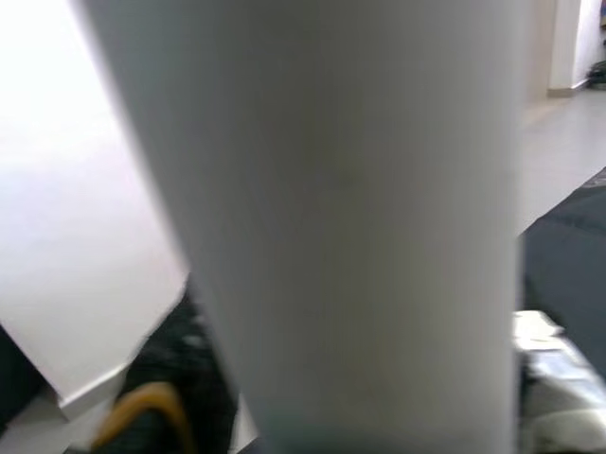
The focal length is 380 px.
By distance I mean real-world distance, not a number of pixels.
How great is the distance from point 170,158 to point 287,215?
0.89 inches

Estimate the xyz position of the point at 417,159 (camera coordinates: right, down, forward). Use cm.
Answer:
(1.9, -1.1, 6.5)

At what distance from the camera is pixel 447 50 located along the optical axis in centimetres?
6.1

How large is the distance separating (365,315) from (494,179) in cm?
3.5

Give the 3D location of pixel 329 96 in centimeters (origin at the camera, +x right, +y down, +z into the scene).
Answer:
(0.4, -1.9, 5.9)

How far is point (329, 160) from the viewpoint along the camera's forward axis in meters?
0.061

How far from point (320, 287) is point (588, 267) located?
33.7cm

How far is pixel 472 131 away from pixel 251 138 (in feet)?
0.127

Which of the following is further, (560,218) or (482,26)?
(560,218)

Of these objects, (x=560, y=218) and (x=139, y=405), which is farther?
(x=560, y=218)

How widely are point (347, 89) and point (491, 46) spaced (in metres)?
0.026

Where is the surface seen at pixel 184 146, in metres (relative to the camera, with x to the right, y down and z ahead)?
(-0.020, -0.013, 0.063)

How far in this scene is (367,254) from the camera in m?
0.068

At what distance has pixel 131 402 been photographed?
6.7 cm

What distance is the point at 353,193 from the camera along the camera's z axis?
0.209 ft

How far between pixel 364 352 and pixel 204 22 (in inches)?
2.50

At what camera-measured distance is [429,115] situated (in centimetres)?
6.4

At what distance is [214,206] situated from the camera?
6.6 centimetres

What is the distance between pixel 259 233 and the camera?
65 millimetres

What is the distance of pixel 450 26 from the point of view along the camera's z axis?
0.060 m
